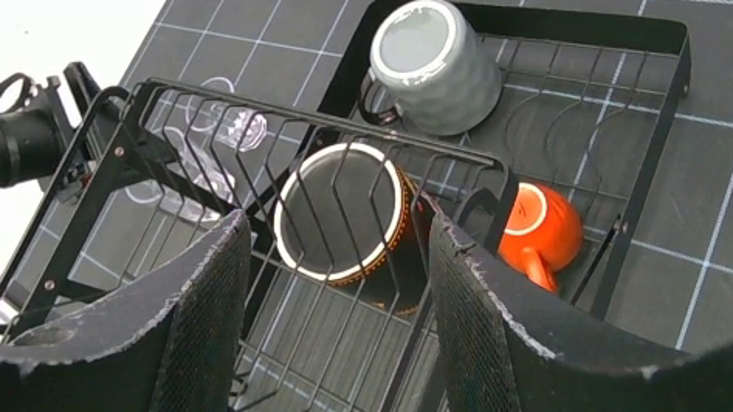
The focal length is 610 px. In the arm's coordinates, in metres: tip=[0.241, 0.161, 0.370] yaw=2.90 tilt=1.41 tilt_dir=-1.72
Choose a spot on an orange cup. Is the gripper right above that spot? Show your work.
Orange cup: at (541, 240)
Where the gripper would land: (589, 402)
Offset right in the image ~ -0.002 m
Offset up in the image ~ 0.096 m
Image right, in the arm's axes = (cos(yaw), sin(yaw)) = (cos(2.90), sin(2.90)) = (-0.971, 0.239)
Image up, in the arm's axes = (-sin(yaw), cos(yaw)) = (-0.239, -0.971)
Move = offset right * image right + offset up * image up = -0.002 * (-0.971, 0.239) + 0.096 * (-0.239, -0.971) = (-0.021, -0.094) m
Goal = tip + move = (0.241, 0.161) + (-0.021, -0.094) = (0.220, 0.067) m
Distance to move = sqrt((-0.021)**2 + (-0.094)**2) = 0.096 m
Lined up (within 0.02 m)? 0.096 >= 0.02, so no
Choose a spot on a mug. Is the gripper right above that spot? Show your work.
Mug: at (431, 61)
Where the gripper would land: (589, 402)
Offset right in the image ~ -0.054 m
Offset up in the image ~ 0.235 m
Image right, in the arm's axes = (cos(yaw), sin(yaw)) = (cos(2.90), sin(2.90)) = (-0.971, 0.239)
Image up, in the arm's axes = (-sin(yaw), cos(yaw)) = (-0.239, -0.971)
Move = offset right * image right + offset up * image up = -0.054 * (-0.971, 0.239) + 0.235 * (-0.239, -0.971) = (-0.004, -0.241) m
Goal = tip + move = (0.241, 0.161) + (-0.004, -0.241) = (0.237, -0.080) m
Distance to move = sqrt((-0.004)**2 + (-0.241)**2) = 0.241 m
Lined up (within 0.02 m)? 0.241 >= 0.02, so no
